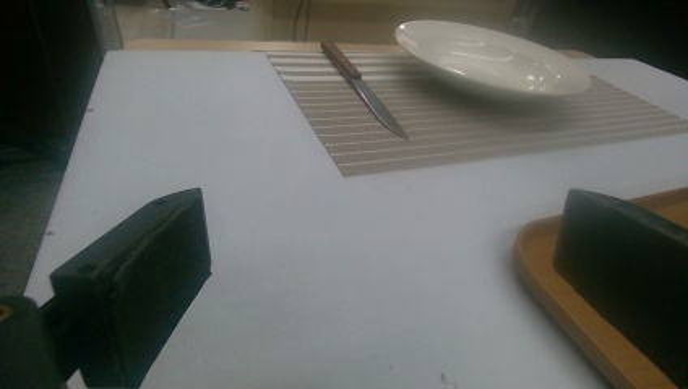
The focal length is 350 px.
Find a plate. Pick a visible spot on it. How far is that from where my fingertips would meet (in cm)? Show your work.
Where the fingertips would meet: at (376, 214), depth ≈ 11.2 cm
Plate: at (490, 55), depth ≈ 44.6 cm
Ahead = object depth - fingertip depth = 44.6 - 11.2 = 33.4 cm
Right of the fingertips ≈ 17.9 cm
Down from the fingertips ≈ -18.3 cm
Distance = √(ahead² + right² + down²) = √(33.4² + 17.9² + (-18.3)²) = 42.1 cm
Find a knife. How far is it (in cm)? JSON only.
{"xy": [364, 88], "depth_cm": 34.3}
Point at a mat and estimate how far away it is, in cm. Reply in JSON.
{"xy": [487, 122], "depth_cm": 32.8}
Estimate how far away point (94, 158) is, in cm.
21.1
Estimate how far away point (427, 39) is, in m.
0.428
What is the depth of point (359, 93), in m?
0.337
